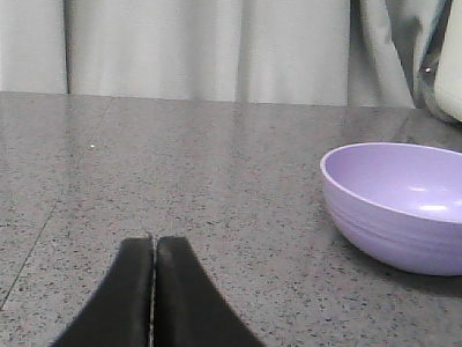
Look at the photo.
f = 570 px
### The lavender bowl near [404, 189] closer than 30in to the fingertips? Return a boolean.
true

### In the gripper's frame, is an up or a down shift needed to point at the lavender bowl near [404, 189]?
down

